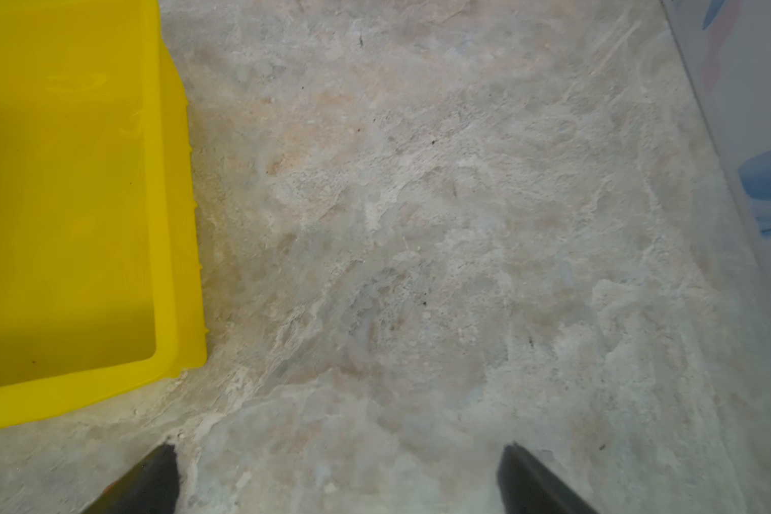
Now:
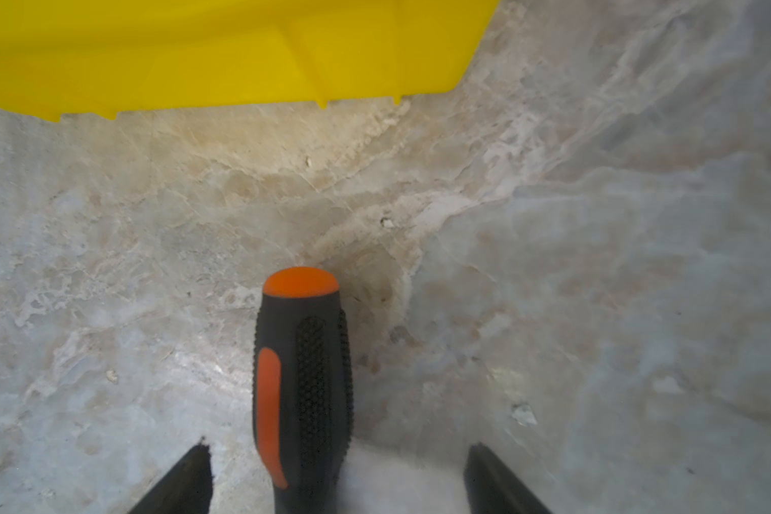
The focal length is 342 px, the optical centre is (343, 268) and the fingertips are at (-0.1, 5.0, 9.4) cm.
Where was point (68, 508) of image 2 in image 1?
out of view
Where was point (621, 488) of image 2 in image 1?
out of view
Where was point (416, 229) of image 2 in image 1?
[197, 435]
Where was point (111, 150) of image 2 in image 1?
[10, 429]
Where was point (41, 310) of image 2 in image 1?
out of view
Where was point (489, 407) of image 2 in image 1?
out of view
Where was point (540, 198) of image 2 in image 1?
[254, 405]
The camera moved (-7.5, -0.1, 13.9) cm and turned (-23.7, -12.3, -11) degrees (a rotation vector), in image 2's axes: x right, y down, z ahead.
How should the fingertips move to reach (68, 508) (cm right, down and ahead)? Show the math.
Same point in image 1: out of view, so can't triangulate
Depth by eye ≈ 14.5 cm
Right of the camera ≈ -11.7 cm
Down from the camera ≈ 9.6 cm
From the fingertips = (right, down, depth) − fingertips = (-11.7, 9.6, 14.5) − (-0.1, 5.0, 9.4) = (-11.6, 4.6, 5.1) cm
Between the fingers? no
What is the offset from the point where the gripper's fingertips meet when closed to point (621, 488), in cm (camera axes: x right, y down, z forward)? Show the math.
Same point in image 1: out of view, so can't triangulate
Depth by eye ≈ 11.1 cm
Right of the camera ≈ 9.1 cm
Down from the camera ≈ 6.7 cm
From the fingertips = (right, down, depth) − fingertips = (9.1, 6.7, 11.1) − (-0.1, 5.0, 9.4) = (9.2, 1.7, 1.7) cm
Between the fingers? no
